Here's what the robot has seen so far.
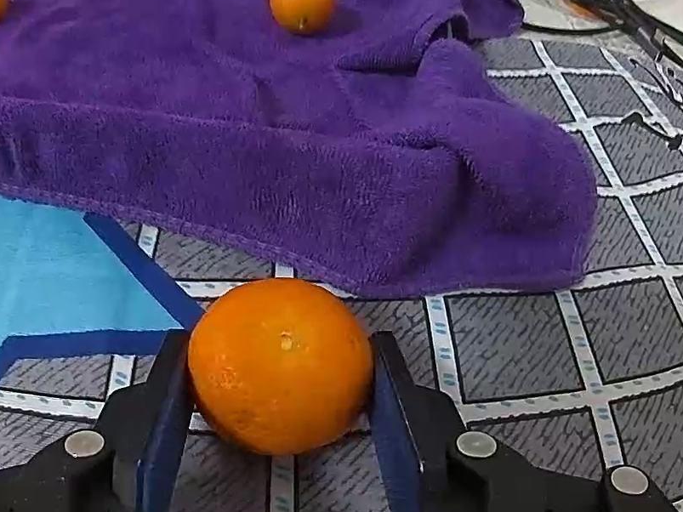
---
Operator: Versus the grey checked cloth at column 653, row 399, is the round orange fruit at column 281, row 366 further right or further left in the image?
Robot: Left
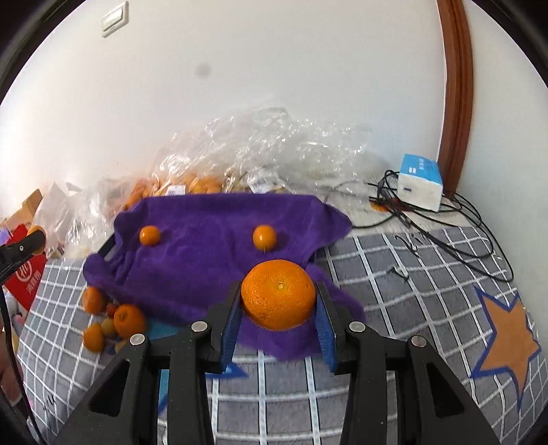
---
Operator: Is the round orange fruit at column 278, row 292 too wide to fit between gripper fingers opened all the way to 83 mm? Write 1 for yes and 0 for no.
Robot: 0
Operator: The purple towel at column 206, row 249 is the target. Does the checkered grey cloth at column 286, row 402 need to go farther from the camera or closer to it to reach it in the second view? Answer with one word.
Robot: Farther
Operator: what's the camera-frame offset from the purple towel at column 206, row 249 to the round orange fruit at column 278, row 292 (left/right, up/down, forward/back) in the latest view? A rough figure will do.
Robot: Right 100 mm, down 5 mm, back 183 mm
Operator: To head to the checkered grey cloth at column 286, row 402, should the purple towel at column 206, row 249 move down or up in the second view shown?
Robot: Down
